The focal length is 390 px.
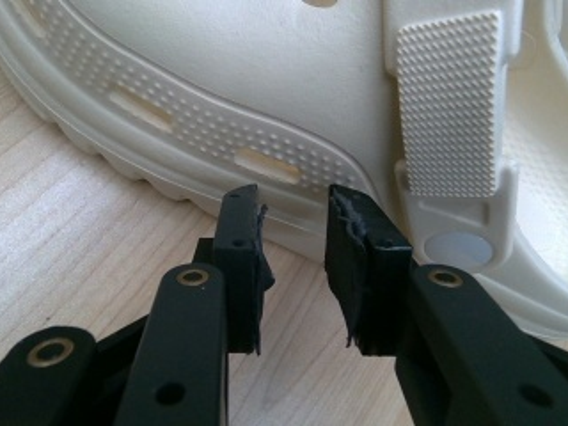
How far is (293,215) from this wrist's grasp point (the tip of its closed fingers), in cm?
0.6

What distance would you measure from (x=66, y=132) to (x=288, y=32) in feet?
0.256

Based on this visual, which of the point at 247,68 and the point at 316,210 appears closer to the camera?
the point at 247,68

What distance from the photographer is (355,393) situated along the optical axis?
0.141 meters

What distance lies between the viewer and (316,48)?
8.8cm

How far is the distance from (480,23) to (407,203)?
0.041 m

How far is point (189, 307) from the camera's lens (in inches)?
2.35

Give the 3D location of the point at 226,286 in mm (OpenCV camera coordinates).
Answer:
(-11, 14, 73)

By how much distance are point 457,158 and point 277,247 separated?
70 millimetres

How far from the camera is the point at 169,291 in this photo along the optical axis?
0.205 feet

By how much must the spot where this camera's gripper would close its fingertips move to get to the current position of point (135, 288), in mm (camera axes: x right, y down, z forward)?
(-49, 18, 6)

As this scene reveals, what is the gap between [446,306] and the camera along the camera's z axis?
0.068 meters

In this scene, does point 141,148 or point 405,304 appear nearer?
point 405,304

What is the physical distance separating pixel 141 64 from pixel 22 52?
0.109 ft

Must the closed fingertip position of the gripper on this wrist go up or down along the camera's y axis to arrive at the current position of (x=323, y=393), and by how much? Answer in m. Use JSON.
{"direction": "down", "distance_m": 0.057}

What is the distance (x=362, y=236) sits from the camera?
0.080 meters

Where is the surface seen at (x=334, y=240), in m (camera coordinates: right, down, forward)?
(0.012, 0.007, 0.092)

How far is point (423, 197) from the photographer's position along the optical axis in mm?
96

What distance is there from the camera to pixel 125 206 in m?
0.123

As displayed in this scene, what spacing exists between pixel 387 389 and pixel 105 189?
0.408 feet

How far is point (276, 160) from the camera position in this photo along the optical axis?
10.1 centimetres

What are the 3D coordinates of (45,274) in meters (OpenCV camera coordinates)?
(-0.072, 0.019, 0.110)

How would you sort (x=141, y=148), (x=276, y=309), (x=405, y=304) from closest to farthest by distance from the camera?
(x=405, y=304)
(x=141, y=148)
(x=276, y=309)

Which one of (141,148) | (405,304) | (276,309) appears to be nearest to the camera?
(405,304)

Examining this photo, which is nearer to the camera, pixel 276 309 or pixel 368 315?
pixel 368 315

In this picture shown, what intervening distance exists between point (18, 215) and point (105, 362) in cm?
7.6

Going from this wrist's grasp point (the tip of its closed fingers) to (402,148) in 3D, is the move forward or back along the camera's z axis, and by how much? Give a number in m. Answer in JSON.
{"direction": "back", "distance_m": 0.017}
